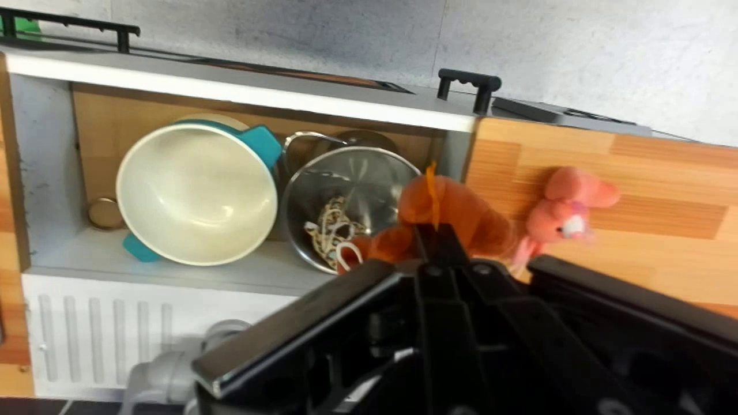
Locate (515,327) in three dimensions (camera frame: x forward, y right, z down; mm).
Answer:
(89, 31, 25)

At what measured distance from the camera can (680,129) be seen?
935 mm

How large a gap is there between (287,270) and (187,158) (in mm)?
130

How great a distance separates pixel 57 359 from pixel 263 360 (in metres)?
0.36

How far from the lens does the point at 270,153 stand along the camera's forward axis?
0.36m

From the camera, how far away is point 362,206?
1.288 feet

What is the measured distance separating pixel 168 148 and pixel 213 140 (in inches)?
1.51

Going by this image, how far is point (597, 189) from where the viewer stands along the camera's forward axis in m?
0.32

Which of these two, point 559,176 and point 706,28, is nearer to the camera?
point 559,176

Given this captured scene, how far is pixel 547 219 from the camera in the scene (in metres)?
0.31

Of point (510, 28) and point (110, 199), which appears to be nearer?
point (110, 199)

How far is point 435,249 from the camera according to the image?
0.14 m

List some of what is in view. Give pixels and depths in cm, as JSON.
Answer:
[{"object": "doll", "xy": [475, 217], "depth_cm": 17.3}, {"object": "patterned toy", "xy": [334, 227], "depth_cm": 38.1}, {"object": "metal pot", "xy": [360, 179], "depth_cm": 38.7}]

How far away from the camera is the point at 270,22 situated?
0.80m

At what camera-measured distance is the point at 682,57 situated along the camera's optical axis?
890mm

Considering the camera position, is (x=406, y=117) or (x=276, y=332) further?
(x=406, y=117)

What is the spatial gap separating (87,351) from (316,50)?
64.9 centimetres

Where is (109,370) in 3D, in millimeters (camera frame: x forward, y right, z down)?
(351, -214, 134)
